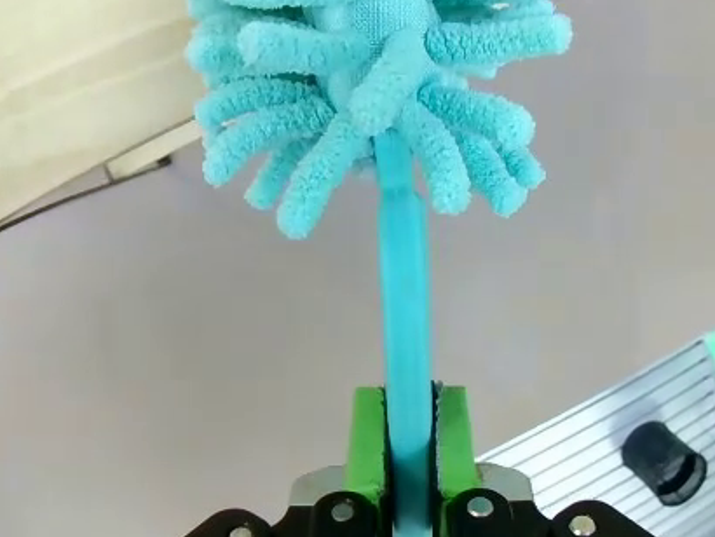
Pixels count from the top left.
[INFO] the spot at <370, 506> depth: 0.110 m
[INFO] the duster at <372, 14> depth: 0.106 m
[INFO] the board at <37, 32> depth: 0.163 m
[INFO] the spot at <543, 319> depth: 0.583 m
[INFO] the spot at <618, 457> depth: 0.808 m
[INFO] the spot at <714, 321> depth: 0.610 m
